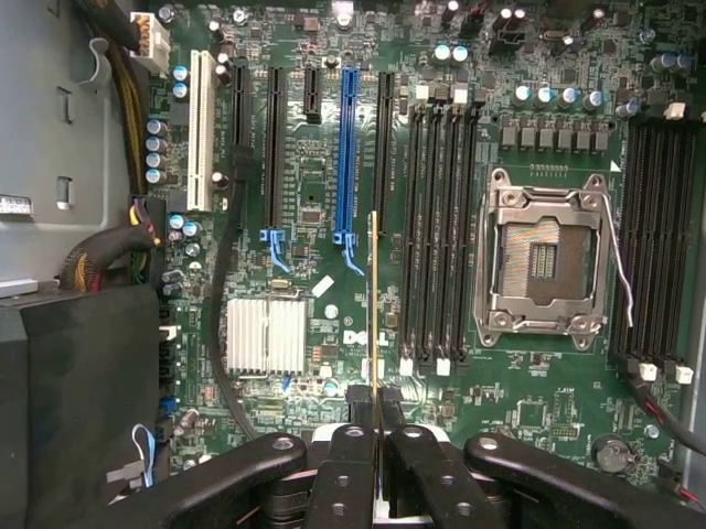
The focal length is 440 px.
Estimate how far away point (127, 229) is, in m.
0.193
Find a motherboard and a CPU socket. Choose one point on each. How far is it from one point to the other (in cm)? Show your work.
Motherboard: at (455, 190), depth ≈ 24.8 cm
CPU socket: at (543, 247), depth ≈ 24.9 cm
Offset across the image ≈ 6.1 cm
Depth offset = 24.9 - 24.8 = 0.1 cm
Straight-line distance = √(offset across the image² + depth offset²) = √(6.1² + 0.1²) = 6.1 cm
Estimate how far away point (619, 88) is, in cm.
24.5
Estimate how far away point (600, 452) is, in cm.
25.5
